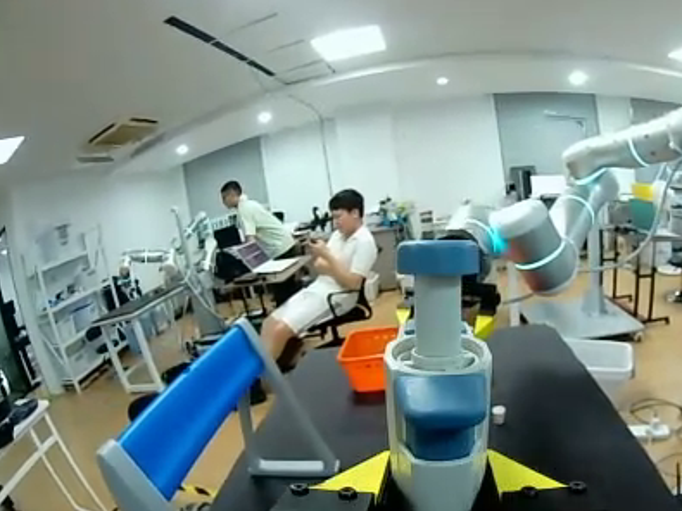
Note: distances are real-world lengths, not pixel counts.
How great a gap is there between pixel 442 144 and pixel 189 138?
12.005 ft

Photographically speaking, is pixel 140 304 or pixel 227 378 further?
pixel 140 304

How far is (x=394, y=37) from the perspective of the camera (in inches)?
117.30

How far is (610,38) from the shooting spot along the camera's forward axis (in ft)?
8.179

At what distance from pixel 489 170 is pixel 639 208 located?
3219 millimetres

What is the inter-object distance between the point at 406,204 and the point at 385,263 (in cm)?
80.3

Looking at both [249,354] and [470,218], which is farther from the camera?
[470,218]

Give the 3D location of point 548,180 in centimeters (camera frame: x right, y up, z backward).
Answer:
(287.3, 119.0, -459.7)

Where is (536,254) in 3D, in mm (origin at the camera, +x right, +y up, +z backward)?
(328, 9, -562)

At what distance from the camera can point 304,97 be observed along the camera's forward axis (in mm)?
4227

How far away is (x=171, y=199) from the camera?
610.9 cm

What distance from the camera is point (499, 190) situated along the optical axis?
5134 mm

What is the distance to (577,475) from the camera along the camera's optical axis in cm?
35.2

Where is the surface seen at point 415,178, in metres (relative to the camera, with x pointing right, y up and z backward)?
(1.064, 1.167, -5.352)

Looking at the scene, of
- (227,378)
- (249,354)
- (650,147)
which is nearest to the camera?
(227,378)

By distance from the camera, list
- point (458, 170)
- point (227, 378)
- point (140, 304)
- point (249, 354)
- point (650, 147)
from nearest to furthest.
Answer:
point (227, 378) → point (249, 354) → point (650, 147) → point (140, 304) → point (458, 170)

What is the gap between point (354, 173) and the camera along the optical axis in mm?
5413

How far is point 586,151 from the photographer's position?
733mm

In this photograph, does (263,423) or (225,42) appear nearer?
(263,423)

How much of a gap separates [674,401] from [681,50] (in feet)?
11.754

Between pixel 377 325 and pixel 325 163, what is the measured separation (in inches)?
126.17

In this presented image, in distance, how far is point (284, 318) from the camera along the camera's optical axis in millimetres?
2353

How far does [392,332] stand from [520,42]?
3.633 metres
